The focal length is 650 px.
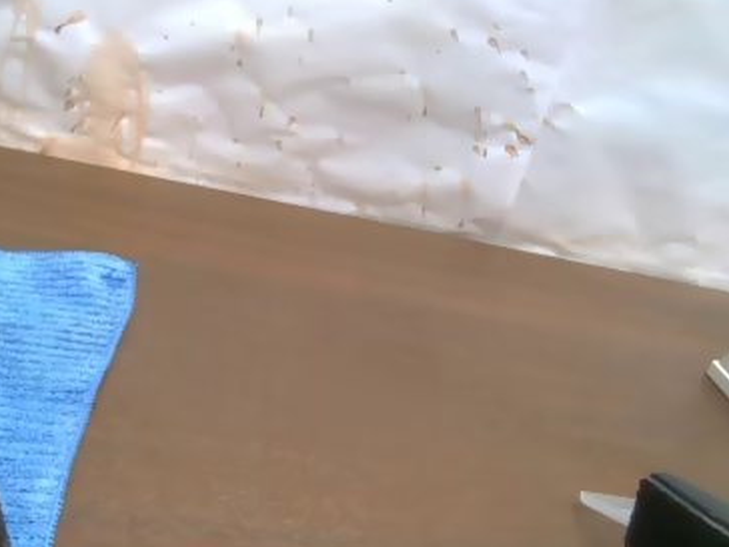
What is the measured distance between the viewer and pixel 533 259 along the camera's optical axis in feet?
2.208

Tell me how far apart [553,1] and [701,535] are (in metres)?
0.589

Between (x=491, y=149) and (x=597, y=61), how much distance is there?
0.395 ft

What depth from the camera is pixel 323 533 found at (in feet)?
1.000

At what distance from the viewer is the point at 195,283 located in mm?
460

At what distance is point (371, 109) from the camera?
60.6cm

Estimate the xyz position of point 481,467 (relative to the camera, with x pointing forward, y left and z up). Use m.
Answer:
(0.379, -0.066, -0.111)

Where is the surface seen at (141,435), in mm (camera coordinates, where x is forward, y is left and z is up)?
(322, 115, -83)

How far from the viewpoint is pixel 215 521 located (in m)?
0.292

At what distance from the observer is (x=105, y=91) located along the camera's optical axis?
567 millimetres

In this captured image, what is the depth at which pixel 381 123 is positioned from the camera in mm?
614

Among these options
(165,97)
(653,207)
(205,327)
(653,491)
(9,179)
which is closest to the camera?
(653,491)

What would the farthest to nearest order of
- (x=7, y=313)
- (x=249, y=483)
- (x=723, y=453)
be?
(x=723, y=453) > (x=7, y=313) > (x=249, y=483)

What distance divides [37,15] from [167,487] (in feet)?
1.447

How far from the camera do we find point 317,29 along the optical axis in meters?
0.569

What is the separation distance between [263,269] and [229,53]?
0.207 metres

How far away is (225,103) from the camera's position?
587 millimetres

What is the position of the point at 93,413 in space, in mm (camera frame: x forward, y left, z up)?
(325, 141, -73)

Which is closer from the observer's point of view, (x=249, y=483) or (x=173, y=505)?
(x=173, y=505)

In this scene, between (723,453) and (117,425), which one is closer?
(117,425)

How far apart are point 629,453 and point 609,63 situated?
366 millimetres

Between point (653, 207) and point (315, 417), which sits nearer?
point (315, 417)

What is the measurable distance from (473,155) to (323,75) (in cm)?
16.4
